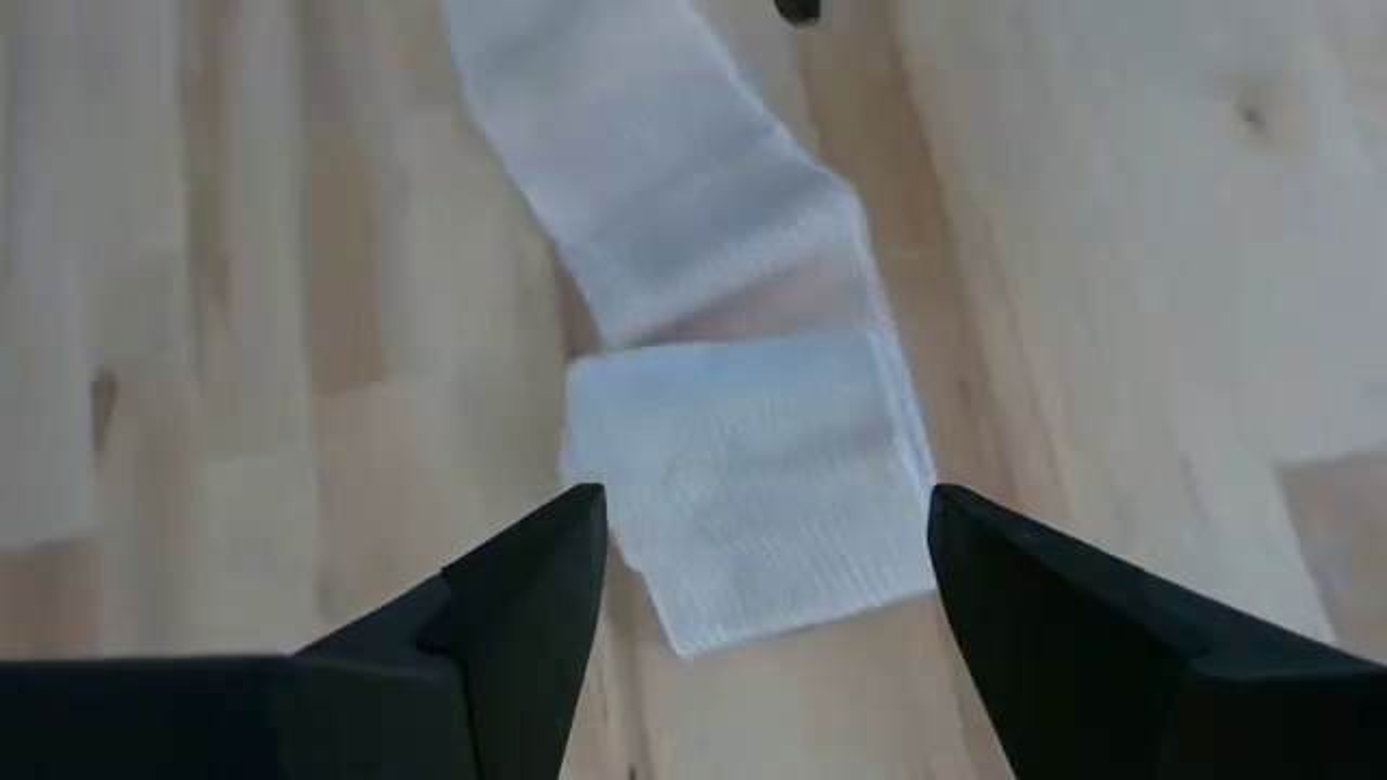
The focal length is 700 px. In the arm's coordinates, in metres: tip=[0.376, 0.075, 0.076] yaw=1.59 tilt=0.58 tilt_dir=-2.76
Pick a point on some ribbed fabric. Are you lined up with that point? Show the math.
Ribbed fabric: pixel (748, 432)
Spot straight below the gripper: (802, 514)
Offset right in the image ≈ -0.012 m
Offset up in the image ≈ 0.018 m
Image right, in the arm's axes = (cos(yaw), sin(yaw)) = (cos(1.59), sin(1.59)) = (-0.019, 1.000)
Image up, in the arm's axes = (-sin(yaw), cos(yaw)) = (-1.000, -0.019)
Move = offset right × image right + offset up × image up = -0.012 × (-0.019, 1.000) + 0.018 × (-1.000, -0.019) = (-0.018, -0.012) m
Target = tip + move = (0.376, 0.075) + (-0.018, -0.012) = (0.358, 0.063) m
Length of the move = √((-0.018)² + (-0.012)²) = 0.022 m
Lined up (within 0.02 m)? 0.022 ≥ 0.02, so no
